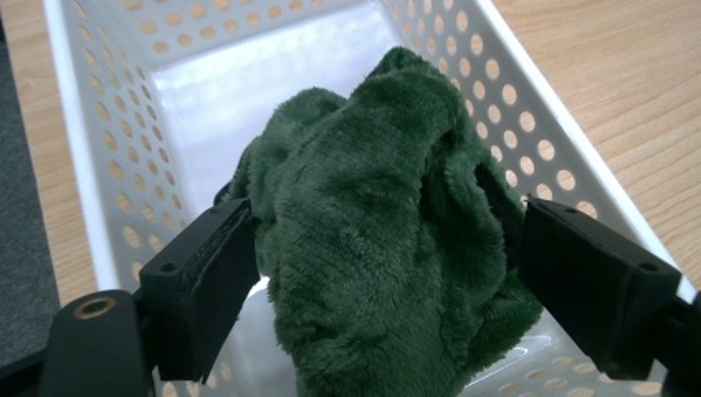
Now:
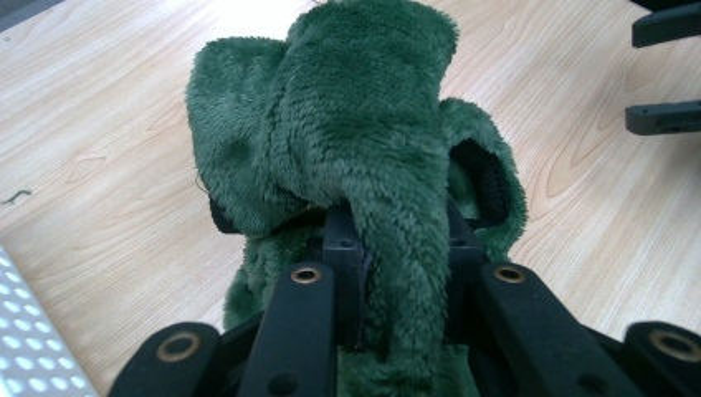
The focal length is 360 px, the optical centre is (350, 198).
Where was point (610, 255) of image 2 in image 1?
out of view
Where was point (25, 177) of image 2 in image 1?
out of view
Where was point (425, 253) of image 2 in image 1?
moved
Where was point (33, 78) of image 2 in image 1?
out of view
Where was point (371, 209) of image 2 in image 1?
moved
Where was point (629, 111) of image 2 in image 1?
out of view
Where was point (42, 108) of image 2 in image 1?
out of view
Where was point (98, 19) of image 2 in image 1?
out of view
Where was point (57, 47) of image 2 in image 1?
out of view
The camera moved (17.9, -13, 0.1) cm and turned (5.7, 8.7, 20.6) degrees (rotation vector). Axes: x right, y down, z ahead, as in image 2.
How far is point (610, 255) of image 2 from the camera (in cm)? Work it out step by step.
Same point in image 1: out of view, so can't triangulate
Estimated depth ≈ 26.1 cm
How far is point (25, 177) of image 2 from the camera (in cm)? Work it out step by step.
Same point in image 1: out of view, so can't triangulate
Estimated depth ≈ 27.0 cm
